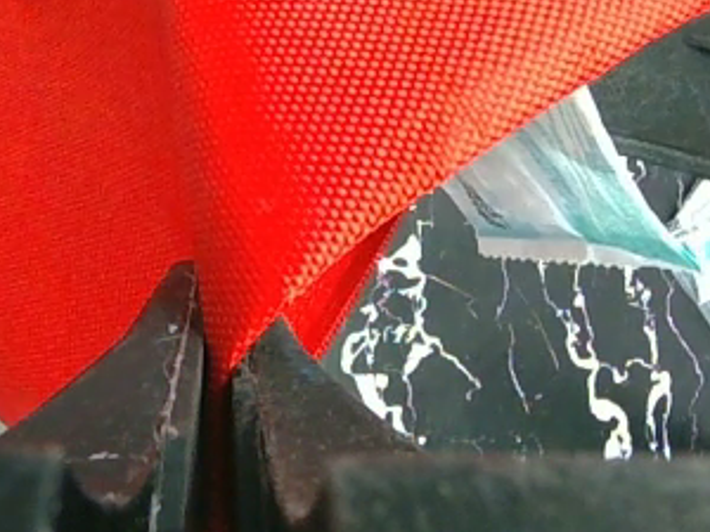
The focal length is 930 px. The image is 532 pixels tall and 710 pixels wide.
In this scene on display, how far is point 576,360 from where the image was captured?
0.548 m

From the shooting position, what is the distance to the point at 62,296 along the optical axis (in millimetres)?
157

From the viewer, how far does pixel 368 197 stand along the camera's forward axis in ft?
0.348

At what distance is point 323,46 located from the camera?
0.112 m

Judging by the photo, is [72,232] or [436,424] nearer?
[72,232]

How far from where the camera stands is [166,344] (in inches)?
4.13

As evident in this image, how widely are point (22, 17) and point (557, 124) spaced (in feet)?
0.316

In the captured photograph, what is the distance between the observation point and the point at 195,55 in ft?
0.388

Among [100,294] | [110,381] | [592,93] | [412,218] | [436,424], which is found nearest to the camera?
[110,381]

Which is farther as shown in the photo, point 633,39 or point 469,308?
point 469,308

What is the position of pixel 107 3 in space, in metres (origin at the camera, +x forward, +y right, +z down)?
(0.146, -0.040, -0.043)

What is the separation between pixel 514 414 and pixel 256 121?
0.439 meters

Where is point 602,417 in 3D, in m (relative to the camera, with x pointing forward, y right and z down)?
(0.568, 0.140, 0.085)

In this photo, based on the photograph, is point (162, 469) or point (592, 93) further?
point (592, 93)

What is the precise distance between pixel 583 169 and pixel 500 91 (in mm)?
57

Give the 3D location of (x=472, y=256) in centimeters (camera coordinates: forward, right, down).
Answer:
(49.2, 5.9, -0.6)

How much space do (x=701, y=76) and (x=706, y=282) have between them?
44.4 cm

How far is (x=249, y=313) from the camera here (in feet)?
0.353

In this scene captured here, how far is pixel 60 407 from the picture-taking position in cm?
8.6

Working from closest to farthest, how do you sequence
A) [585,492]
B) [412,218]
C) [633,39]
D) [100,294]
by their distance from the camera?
[585,492] < [633,39] < [100,294] < [412,218]

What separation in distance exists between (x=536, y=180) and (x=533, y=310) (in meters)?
0.363

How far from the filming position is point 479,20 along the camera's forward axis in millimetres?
113

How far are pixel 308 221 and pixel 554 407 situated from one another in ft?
1.510
